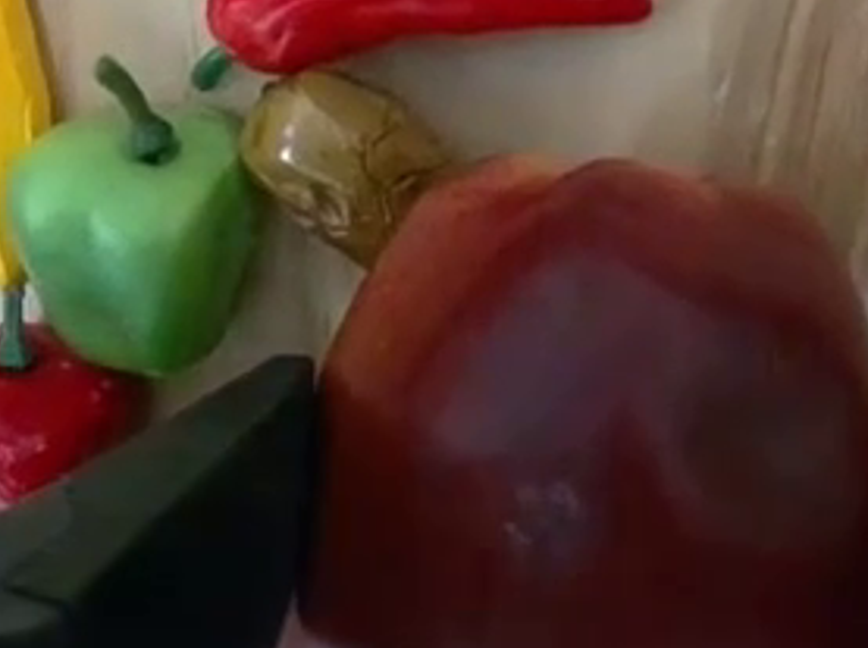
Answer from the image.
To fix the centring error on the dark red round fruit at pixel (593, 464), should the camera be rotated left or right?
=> right
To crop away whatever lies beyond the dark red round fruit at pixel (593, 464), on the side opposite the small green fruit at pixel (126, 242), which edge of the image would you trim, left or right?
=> right
